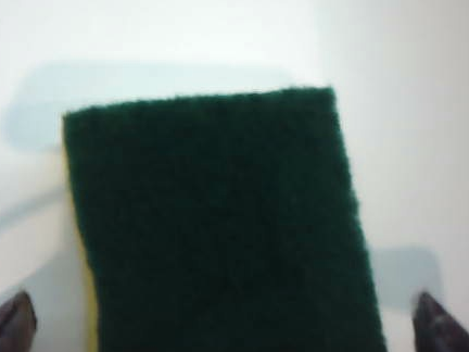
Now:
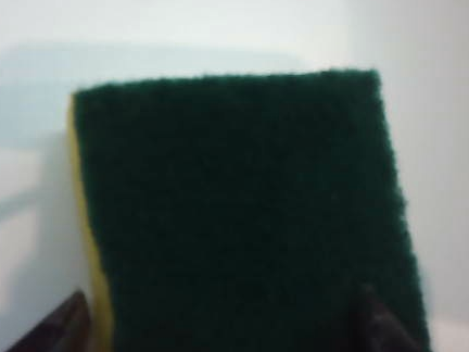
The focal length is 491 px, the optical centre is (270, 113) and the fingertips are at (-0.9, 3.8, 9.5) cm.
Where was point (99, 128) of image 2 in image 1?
[84, 145]
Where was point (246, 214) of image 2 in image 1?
[216, 214]
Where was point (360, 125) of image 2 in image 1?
[317, 136]
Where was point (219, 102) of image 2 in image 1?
[192, 119]
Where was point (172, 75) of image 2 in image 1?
[147, 97]
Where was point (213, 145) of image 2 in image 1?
[188, 155]
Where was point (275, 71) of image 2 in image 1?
[240, 90]
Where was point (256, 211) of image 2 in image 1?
[224, 211]
